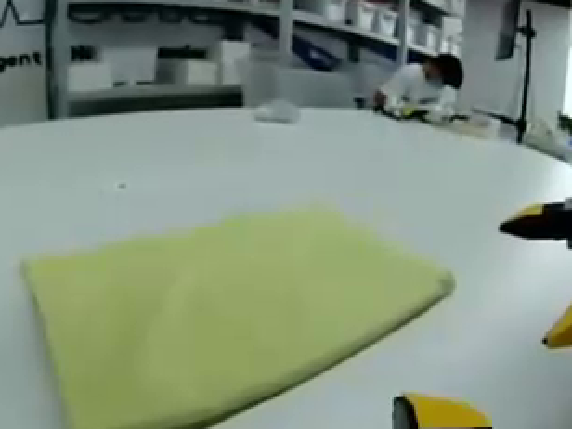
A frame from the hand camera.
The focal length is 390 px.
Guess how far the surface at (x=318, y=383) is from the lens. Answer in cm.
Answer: 24.6
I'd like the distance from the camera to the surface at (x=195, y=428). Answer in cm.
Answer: 19.6
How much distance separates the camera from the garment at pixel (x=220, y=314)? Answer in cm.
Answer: 28.4
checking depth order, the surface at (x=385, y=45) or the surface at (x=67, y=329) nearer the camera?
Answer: surface at (x=67, y=329)
